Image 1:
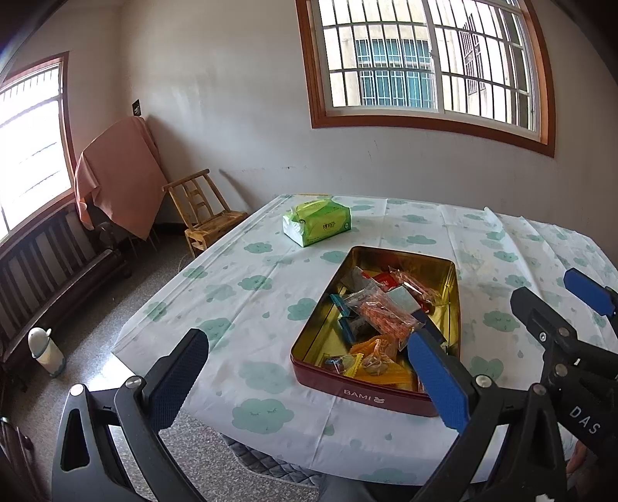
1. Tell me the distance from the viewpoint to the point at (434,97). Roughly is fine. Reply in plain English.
Close to 1.03 m.
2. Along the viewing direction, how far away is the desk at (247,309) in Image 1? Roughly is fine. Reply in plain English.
Roughly 0.37 m.
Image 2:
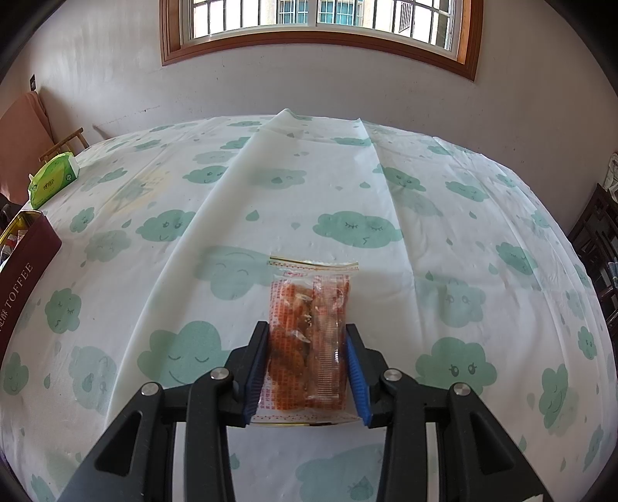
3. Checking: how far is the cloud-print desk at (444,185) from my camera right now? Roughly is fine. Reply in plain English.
I'd say 0.25 m.
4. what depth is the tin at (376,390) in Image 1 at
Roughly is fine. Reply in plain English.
Depth: 0.19 m.
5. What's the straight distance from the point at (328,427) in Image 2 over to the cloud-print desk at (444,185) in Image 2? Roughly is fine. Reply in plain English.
roughly 0.30 m
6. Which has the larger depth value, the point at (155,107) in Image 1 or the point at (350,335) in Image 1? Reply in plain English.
Farther: the point at (155,107) in Image 1
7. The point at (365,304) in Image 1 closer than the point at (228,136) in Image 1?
yes
